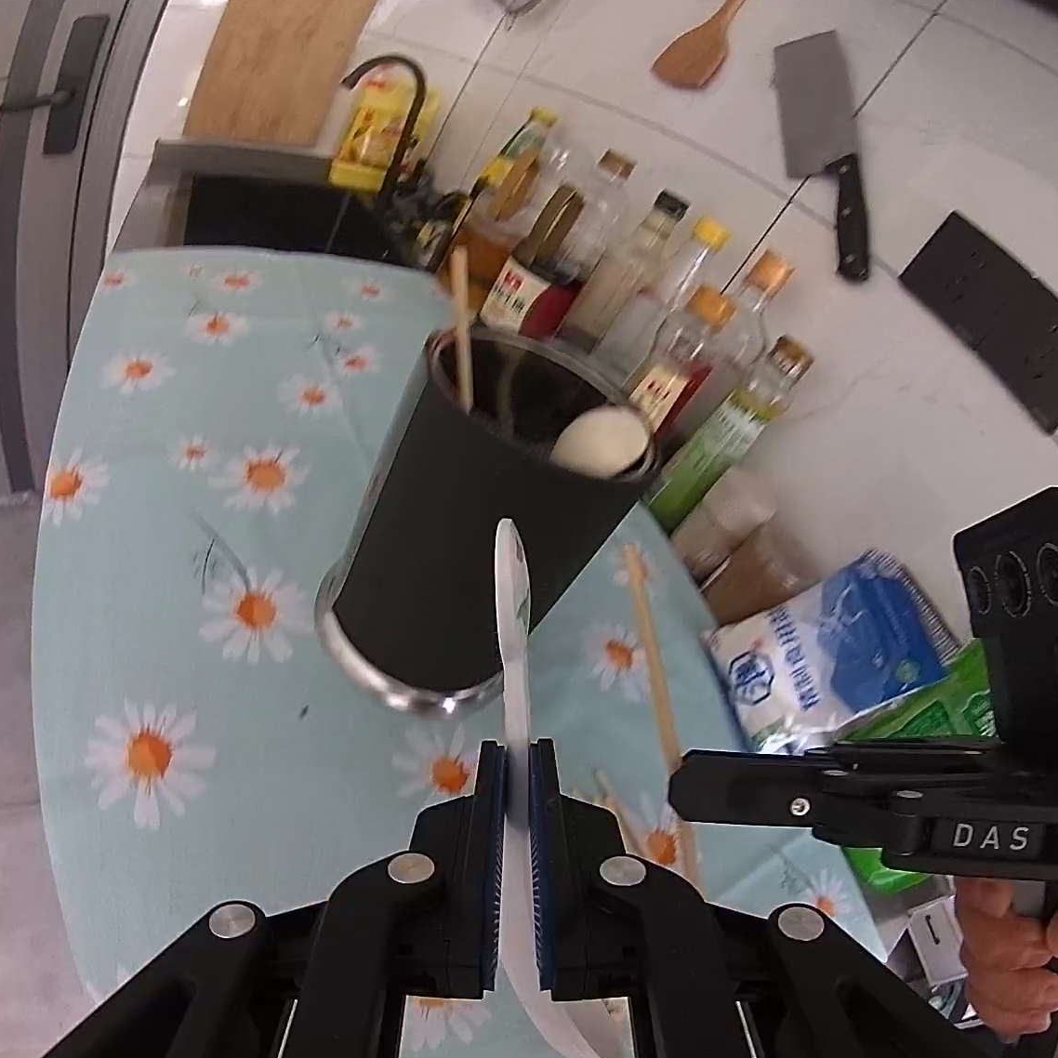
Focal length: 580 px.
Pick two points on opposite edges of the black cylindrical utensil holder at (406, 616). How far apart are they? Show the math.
Physical span ~ 19.5 cm
Opposite edges: (402, 709), (566, 353)
Apparent span = sqrt((566 - 402)**2 + (709 - 353)**2) = 392 px
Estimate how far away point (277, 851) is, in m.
0.220
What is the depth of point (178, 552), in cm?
27.8
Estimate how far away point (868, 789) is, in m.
0.127
